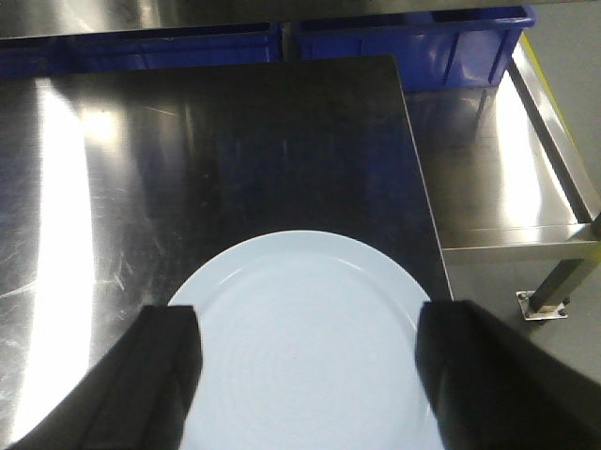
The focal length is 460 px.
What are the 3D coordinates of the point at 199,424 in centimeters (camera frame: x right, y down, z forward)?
(-5.8, 12.5, 27.4)

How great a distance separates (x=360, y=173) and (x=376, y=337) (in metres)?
0.142

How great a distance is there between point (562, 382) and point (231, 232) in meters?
0.296

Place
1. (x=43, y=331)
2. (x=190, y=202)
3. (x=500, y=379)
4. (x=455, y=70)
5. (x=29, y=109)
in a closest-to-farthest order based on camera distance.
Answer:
1. (x=500, y=379)
2. (x=43, y=331)
3. (x=190, y=202)
4. (x=29, y=109)
5. (x=455, y=70)

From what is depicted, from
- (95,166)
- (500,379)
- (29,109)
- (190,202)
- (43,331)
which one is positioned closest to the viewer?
(500,379)

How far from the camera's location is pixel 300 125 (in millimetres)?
423

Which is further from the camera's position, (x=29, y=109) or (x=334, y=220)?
(x=29, y=109)

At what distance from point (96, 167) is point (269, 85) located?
178mm

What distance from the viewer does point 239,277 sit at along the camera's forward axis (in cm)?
32.6

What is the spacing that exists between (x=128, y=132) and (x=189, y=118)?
0.185 feet

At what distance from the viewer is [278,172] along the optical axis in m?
0.392

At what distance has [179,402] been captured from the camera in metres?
0.097

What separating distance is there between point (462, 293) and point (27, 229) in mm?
1006

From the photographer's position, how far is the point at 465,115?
103.0 centimetres

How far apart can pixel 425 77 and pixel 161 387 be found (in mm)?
1066

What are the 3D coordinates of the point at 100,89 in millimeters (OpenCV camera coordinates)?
(-198, -121, 466)

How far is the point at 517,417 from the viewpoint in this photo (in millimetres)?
77

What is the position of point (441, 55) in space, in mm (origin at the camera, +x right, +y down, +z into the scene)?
(304, -334, 1003)

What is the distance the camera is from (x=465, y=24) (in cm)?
94.1

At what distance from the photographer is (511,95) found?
3.473 feet

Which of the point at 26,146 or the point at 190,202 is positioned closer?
the point at 190,202

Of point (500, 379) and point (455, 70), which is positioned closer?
point (500, 379)

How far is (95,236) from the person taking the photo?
36.1 centimetres
